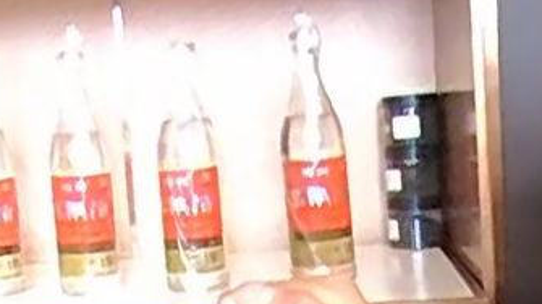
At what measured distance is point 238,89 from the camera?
1.205m

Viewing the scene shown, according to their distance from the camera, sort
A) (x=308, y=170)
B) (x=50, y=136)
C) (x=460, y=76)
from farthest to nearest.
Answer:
(x=460, y=76) > (x=50, y=136) > (x=308, y=170)

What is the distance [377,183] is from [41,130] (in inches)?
16.49

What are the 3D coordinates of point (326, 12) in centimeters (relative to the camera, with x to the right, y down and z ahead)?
(5.8, -14.8, 106.3)

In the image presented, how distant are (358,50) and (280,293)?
78.6cm

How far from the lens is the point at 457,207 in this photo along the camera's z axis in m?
1.187

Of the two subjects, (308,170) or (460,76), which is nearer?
(308,170)

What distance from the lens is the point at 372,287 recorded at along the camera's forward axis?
1.154m

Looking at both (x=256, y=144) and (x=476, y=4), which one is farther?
(x=256, y=144)

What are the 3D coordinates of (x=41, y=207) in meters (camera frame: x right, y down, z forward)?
(-0.286, 0.069, 1.215)

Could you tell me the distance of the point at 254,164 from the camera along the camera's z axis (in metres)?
1.328

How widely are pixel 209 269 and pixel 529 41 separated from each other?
39.0 centimetres

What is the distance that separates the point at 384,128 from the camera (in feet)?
4.023

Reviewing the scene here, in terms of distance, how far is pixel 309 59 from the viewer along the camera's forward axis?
1.044 metres

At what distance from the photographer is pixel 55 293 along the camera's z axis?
1.075m

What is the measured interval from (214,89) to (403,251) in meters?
0.294

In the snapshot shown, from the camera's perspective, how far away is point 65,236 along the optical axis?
105.2cm

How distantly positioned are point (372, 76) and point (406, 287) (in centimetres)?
24.9

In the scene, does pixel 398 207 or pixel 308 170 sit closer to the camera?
pixel 308 170

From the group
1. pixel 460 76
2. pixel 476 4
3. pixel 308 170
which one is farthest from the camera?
pixel 460 76

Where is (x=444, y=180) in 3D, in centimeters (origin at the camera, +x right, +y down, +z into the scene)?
(20.3, 3.4, 118.7)

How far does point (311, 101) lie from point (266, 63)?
22.8 centimetres

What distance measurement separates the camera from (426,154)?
1212 mm
